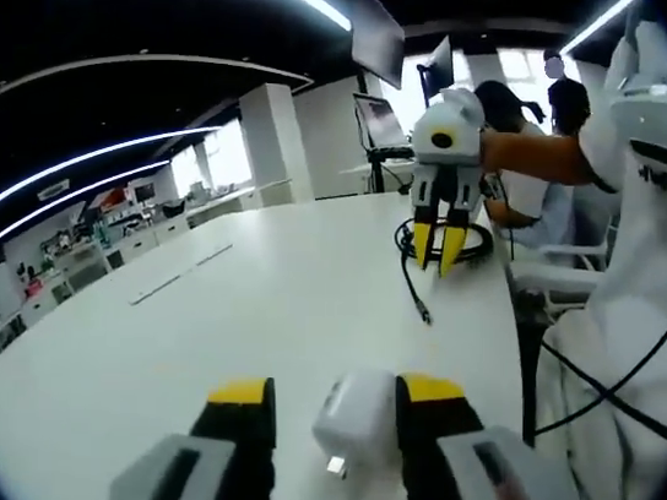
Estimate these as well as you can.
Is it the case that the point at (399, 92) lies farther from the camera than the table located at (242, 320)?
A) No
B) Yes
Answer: B)
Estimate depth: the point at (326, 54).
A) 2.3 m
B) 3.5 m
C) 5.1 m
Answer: B)
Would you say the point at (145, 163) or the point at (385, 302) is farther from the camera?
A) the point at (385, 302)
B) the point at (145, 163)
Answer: B)
